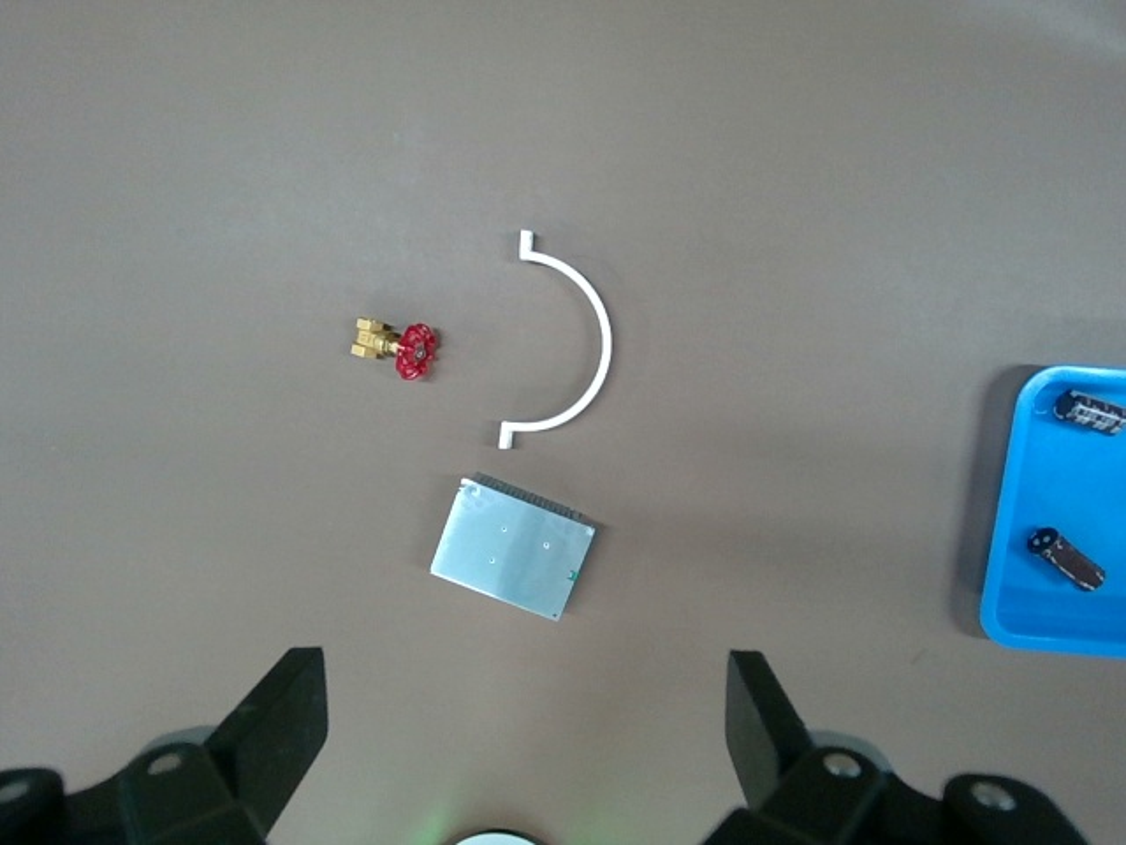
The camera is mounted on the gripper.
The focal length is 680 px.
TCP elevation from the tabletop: 48.7cm
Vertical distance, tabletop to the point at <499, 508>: 3.4cm
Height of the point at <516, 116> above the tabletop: 0.0cm
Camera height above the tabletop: 63.9cm
